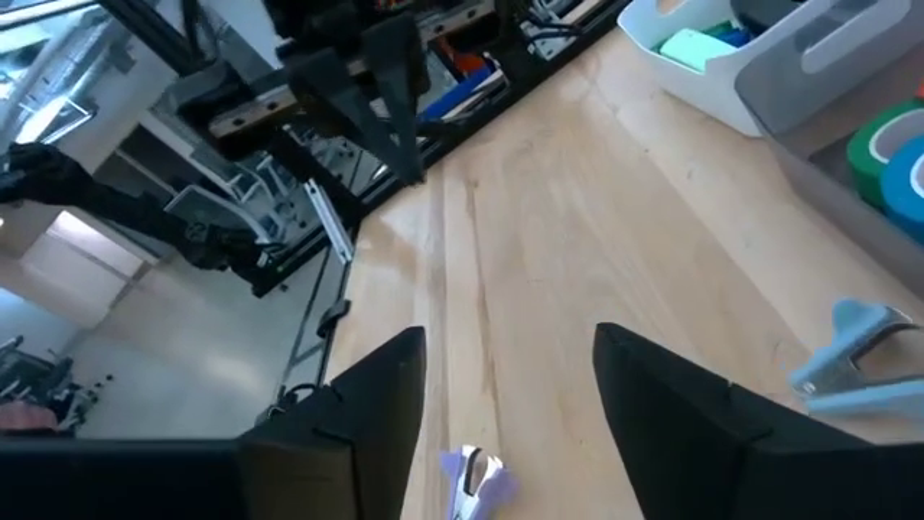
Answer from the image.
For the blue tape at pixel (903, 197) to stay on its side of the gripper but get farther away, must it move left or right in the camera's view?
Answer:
right
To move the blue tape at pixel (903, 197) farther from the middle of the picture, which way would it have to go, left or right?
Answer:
right
